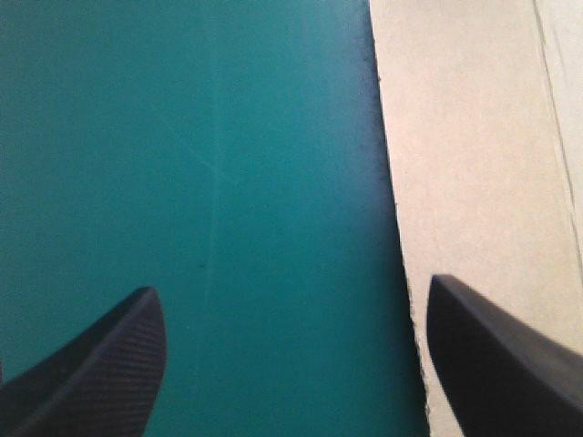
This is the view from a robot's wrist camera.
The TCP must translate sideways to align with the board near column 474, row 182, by 10.9 cm right.
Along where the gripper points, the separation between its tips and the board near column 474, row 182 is 15.0 cm.
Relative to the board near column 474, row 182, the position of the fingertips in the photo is lower.
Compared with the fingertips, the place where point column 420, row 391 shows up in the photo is lower.
